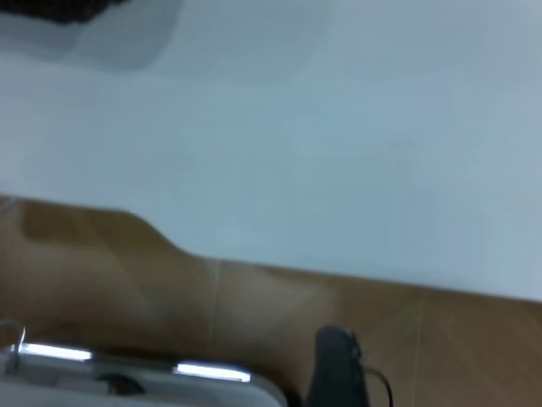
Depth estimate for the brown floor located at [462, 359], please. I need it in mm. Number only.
1033

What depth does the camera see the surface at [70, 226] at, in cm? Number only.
105.3

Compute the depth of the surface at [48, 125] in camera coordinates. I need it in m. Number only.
0.423

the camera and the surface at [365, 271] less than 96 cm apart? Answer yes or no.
yes

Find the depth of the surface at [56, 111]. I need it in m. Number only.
0.423

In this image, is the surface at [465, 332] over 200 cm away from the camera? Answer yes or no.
no

